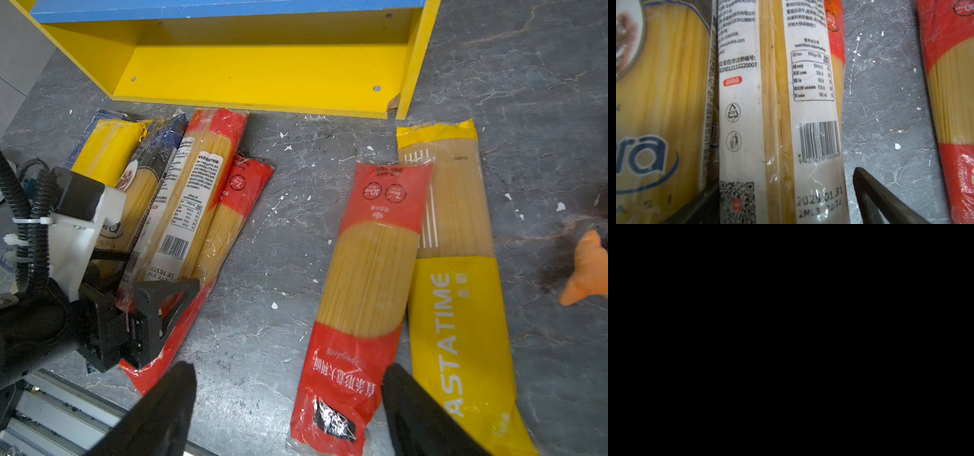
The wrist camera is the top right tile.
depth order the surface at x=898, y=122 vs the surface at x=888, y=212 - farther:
the surface at x=898, y=122
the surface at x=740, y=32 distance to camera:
0.080 meters
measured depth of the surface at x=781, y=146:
0.069 meters
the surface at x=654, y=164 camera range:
0.058 meters
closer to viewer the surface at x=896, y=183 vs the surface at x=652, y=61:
the surface at x=652, y=61
